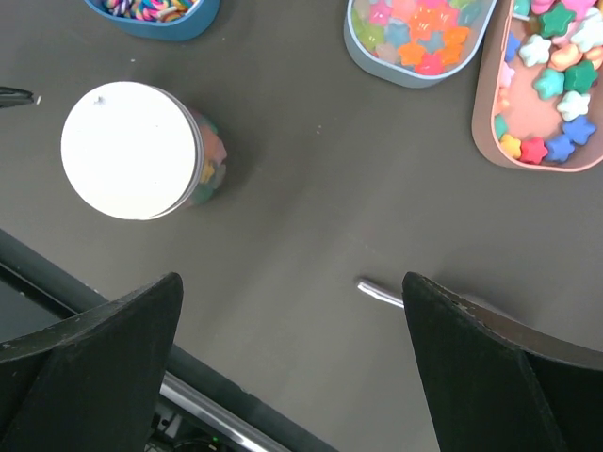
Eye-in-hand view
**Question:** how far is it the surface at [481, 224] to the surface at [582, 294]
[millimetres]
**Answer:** 119 mm

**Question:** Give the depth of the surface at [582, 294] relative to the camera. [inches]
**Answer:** 13.4 in

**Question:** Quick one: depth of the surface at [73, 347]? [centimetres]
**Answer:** 7.6 cm

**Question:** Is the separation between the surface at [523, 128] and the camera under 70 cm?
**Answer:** yes

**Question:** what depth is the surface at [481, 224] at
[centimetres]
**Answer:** 33.1 cm

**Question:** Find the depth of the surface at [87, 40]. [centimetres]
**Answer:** 31.0 cm

